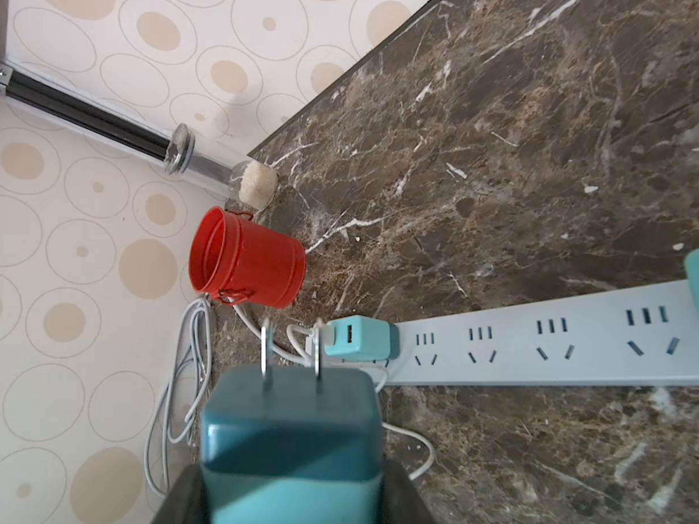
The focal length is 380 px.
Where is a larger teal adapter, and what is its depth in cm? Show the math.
Position in the image: (293, 429)
Edge pixels: (205, 482), (381, 485)
Size in the image = sqrt((381 - 205)^2 + (485 - 482)^2) = 176 px
Physical size: about 3.9 cm
Distance = focal length * physical size / size in the image = 380 * 3.9 / 176 = 8.4 cm
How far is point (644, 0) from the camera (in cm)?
24.9
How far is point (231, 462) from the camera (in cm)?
8.4
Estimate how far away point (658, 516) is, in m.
0.190
